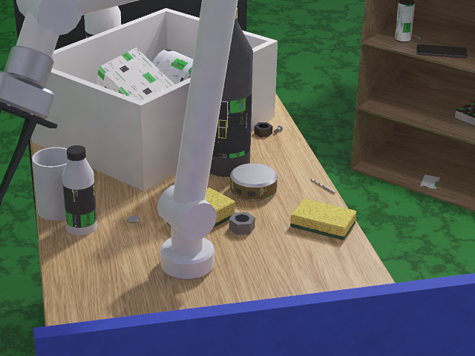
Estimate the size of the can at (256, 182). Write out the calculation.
Actual size ≈ 8.3 cm
Edge pixels: (230, 182), (277, 182)
Size in the image = 277 − 230 = 47 px
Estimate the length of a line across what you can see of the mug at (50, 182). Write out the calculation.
Actual size ≈ 12.3 cm
Edge pixels: (50, 147), (50, 219)
Size in the image = 219 − 147 = 72 px
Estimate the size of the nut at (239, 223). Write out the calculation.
Actual size ≈ 4.2 cm
Edge pixels: (229, 223), (254, 223)
Size in the image = 254 − 229 = 25 px
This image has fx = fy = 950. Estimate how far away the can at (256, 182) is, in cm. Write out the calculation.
Distance from the camera = focal length × actual size ÷ size in the image = 950 × 8.3 ÷ 47 = 167.8 cm
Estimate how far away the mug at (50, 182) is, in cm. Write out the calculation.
Distance from the camera = focal length × actual size ÷ size in the image = 950 × 12.3 ÷ 72 = 162.3 cm
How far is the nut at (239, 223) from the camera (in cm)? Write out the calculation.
Distance from the camera = focal length × actual size ÷ size in the image = 950 × 4.2 ÷ 25 = 159.6 cm
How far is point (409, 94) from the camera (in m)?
3.321
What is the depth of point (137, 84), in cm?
178.0
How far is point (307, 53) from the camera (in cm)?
428.7
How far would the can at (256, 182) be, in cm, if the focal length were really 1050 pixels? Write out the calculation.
Distance from the camera = focal length × actual size ÷ size in the image = 1050 × 8.3 ÷ 47 = 185.4 cm
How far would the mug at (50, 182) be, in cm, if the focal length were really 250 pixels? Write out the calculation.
Distance from the camera = focal length × actual size ÷ size in the image = 250 × 12.3 ÷ 72 = 42.7 cm
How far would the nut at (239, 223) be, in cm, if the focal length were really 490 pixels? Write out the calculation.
Distance from the camera = focal length × actual size ÷ size in the image = 490 × 4.2 ÷ 25 = 82.3 cm
